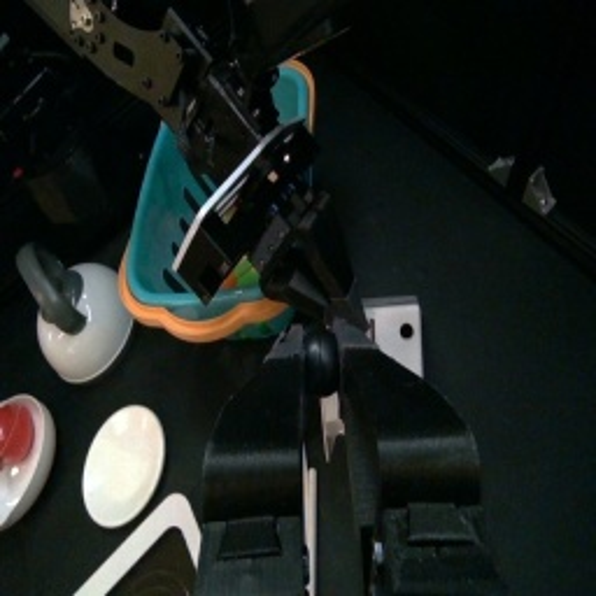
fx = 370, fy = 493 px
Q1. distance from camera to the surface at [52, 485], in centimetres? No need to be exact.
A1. ~44 centimetres

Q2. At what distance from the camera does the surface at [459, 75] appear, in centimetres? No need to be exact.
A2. ~44 centimetres

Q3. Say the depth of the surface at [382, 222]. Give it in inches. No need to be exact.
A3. ~19 inches

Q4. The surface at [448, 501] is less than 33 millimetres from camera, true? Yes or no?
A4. No

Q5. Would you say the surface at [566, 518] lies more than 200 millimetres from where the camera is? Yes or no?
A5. Yes

